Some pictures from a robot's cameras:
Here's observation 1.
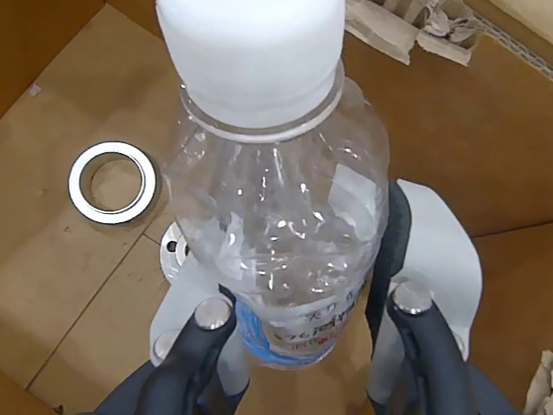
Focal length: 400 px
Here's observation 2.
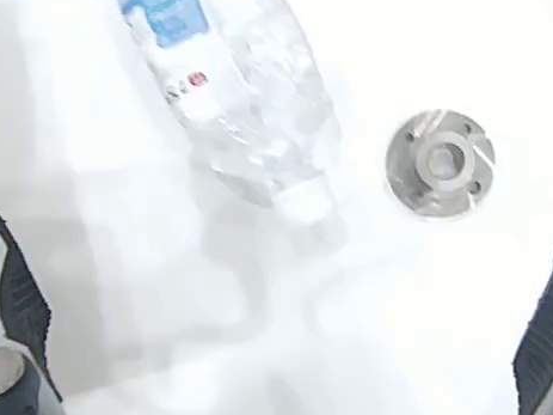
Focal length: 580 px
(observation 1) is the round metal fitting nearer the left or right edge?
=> Left.
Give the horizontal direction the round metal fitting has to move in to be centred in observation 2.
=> Left.
